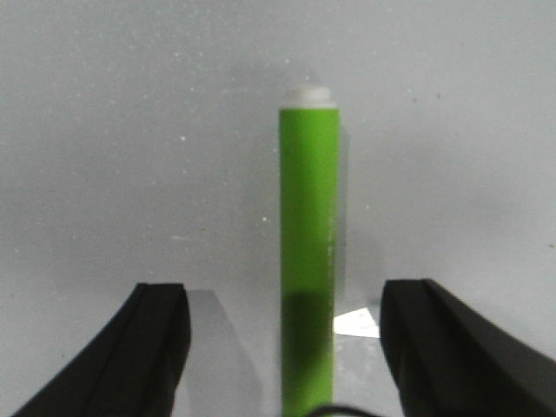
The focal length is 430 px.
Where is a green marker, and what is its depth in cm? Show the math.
Position in the image: (309, 116)
Opposite edges: (281, 251), (334, 251)
Size in pixels = 334 - 281 = 53 px
True size ≈ 1.4 cm
Distance from the camera = focal length * true size / size in pixels = 430 * 1.4 / 53 = 11.4 cm
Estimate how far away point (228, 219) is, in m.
0.125
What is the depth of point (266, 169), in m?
0.122
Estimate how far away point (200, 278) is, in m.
0.129
